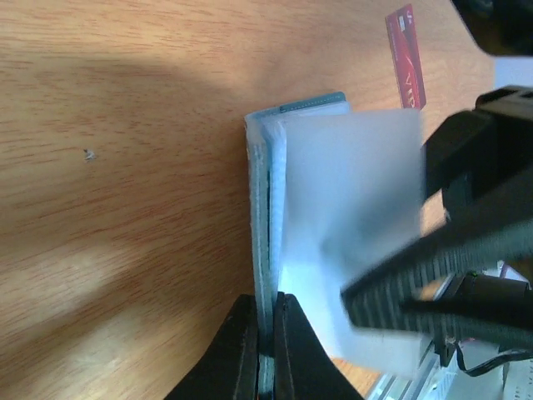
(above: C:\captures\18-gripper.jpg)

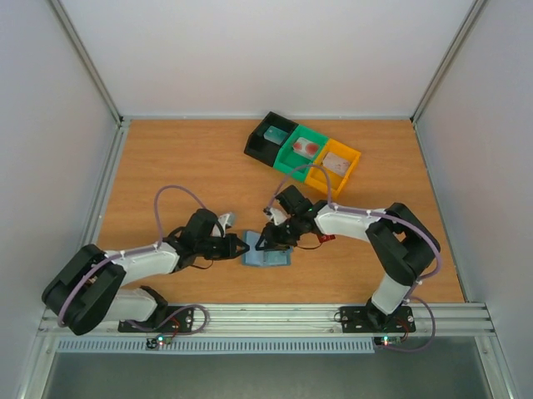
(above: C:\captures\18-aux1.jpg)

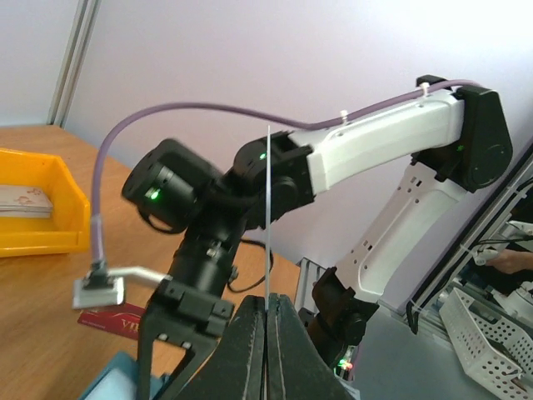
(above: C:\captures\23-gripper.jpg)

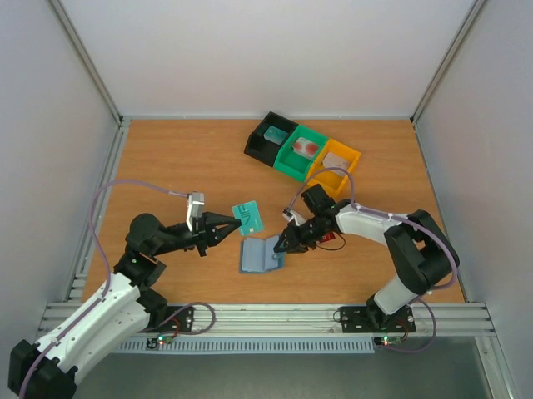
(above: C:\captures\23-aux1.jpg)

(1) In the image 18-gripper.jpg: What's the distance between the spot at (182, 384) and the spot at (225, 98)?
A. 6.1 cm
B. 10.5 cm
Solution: B
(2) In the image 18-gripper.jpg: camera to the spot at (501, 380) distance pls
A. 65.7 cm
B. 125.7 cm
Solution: A
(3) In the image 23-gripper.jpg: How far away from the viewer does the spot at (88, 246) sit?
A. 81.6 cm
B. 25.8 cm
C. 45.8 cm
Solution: C
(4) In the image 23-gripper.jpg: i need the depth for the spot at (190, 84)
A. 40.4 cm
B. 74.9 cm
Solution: B
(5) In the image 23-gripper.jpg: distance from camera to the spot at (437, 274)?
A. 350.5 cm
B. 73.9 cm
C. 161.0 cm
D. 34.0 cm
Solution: B
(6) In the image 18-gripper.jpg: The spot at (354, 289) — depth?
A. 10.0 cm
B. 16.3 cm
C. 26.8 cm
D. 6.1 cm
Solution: A
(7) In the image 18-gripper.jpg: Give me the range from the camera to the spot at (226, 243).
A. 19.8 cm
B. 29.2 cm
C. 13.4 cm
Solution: C
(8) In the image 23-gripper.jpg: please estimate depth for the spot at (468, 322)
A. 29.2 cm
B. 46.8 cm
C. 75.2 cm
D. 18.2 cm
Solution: C
